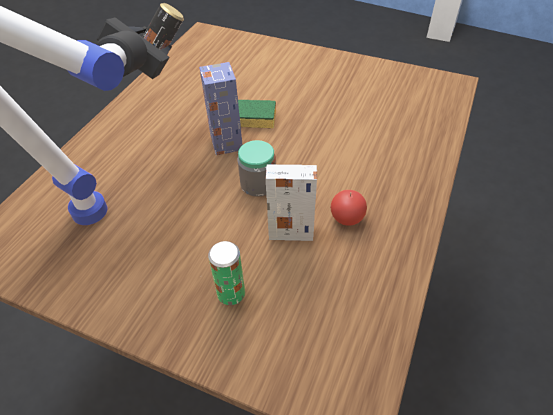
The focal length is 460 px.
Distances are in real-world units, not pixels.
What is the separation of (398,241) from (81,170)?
2.156ft

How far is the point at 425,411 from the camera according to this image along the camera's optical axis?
146.7 centimetres

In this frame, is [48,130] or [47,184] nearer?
[47,184]

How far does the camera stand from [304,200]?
2.813 ft

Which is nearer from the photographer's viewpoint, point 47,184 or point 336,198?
point 336,198

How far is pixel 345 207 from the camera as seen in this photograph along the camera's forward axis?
92.7 centimetres

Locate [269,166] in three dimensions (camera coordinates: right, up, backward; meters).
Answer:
(-0.012, 0.075, -0.839)

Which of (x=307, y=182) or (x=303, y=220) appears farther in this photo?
(x=303, y=220)

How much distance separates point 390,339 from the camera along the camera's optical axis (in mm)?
806

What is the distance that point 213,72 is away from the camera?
3.299 feet

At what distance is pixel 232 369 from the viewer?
77.8 centimetres

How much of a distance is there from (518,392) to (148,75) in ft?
4.85

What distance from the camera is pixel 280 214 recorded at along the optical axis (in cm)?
89.2

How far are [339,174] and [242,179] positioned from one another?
0.23 meters

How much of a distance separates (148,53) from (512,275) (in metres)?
1.60

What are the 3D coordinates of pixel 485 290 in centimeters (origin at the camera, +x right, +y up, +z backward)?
(79.5, -31.4, -175.1)

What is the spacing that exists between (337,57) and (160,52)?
2.334 ft

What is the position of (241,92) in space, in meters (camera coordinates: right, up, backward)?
(-0.098, 0.324, -1.299)

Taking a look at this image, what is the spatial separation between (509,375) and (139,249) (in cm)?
130.1

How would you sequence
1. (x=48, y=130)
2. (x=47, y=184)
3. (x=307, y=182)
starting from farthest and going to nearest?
(x=48, y=130), (x=47, y=184), (x=307, y=182)

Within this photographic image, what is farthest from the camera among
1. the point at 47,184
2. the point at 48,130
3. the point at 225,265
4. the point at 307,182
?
the point at 48,130

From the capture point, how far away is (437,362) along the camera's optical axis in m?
1.57

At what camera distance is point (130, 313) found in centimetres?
85.0
